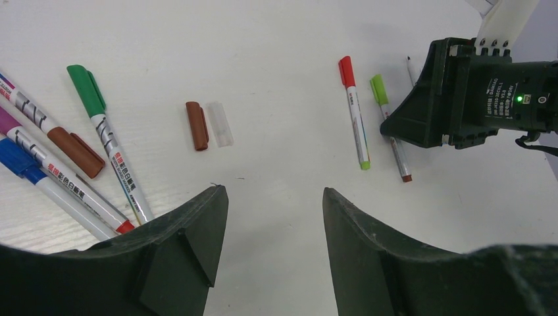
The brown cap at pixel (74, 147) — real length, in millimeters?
41 millimeters
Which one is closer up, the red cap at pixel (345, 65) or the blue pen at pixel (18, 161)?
the blue pen
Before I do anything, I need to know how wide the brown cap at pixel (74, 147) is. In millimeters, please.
14 millimeters
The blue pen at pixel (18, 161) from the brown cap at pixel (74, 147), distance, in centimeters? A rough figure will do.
3 centimeters
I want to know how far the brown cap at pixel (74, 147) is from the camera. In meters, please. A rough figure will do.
0.20 meters
